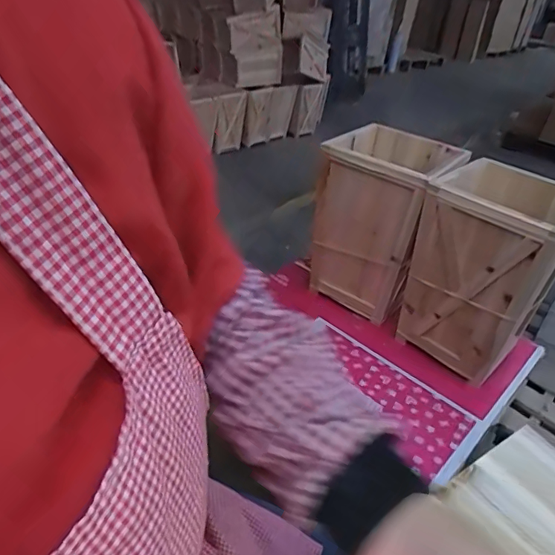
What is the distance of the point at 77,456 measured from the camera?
7.10 inches

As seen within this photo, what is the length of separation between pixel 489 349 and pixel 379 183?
0.388 m

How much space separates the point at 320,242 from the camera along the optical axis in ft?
3.690

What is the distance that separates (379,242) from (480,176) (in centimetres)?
26.4

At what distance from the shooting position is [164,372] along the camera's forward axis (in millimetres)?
214

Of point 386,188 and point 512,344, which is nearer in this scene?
point 386,188

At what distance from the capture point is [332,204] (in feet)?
3.484

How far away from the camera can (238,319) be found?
13.42 inches

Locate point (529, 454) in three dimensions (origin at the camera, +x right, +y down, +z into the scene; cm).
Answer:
(26.1, 18.3, 49.7)

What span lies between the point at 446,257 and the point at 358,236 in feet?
0.668

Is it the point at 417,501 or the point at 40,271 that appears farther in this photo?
the point at 417,501

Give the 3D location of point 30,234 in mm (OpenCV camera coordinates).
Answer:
(-86, -15, 167)

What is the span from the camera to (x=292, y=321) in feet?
1.157

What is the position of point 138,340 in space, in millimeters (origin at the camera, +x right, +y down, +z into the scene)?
(-58, 26, 199)

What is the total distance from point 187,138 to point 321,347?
183 millimetres

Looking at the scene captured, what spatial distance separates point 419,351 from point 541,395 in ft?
2.147

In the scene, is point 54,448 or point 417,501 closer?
point 54,448

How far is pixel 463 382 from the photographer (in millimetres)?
1019

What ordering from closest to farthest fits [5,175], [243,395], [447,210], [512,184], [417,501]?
1. [5,175]
2. [417,501]
3. [243,395]
4. [447,210]
5. [512,184]

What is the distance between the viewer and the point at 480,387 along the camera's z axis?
3.285 feet

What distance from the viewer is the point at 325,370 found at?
0.342m

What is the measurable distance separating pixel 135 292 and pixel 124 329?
0.015 metres

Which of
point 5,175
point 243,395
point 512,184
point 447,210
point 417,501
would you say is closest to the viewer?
point 5,175
